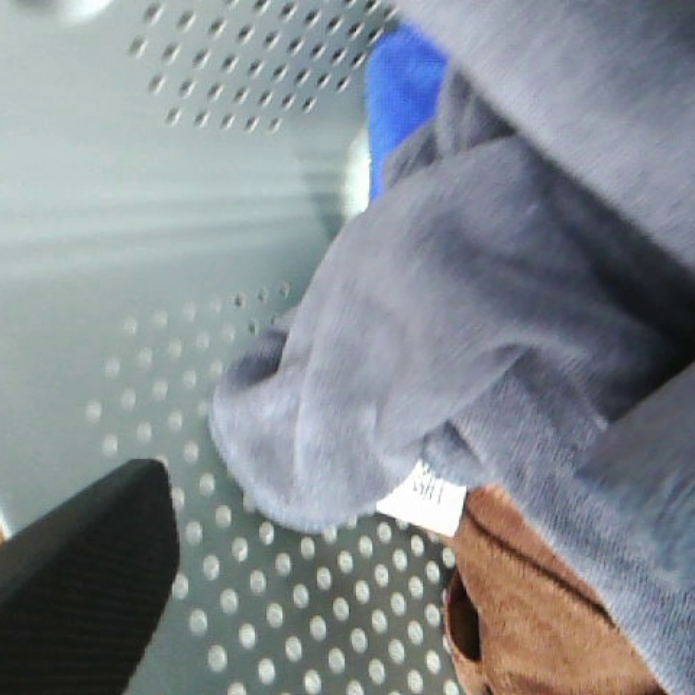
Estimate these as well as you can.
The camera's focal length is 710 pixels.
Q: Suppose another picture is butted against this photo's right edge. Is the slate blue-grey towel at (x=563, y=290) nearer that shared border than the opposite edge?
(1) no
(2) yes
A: 2
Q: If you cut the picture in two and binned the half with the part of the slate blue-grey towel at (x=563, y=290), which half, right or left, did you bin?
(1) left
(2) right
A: 2
